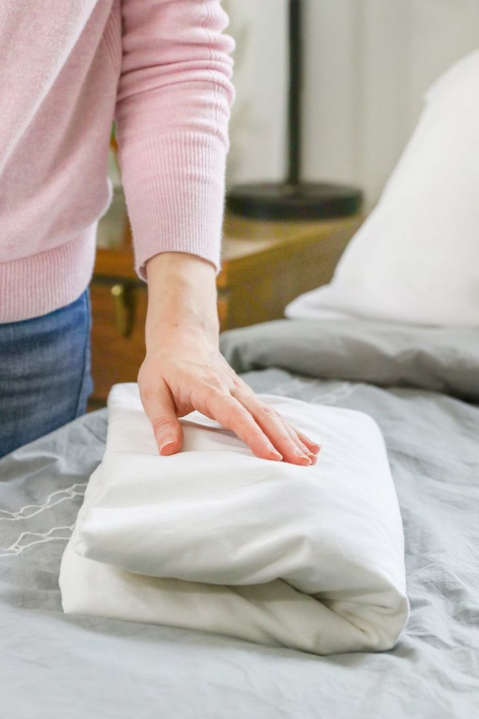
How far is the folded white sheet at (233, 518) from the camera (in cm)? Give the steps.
Edge pixels: (63, 551), (404, 549)
Physical size ≈ 23.5 cm
Size in the image = √((404 - 63)² + (551 - 549)²) = 341 px
Focal length ≈ 1490 px
Distance = focal length · physical size / size in the image = 1490 · 23.5 / 341 = 102.7 cm
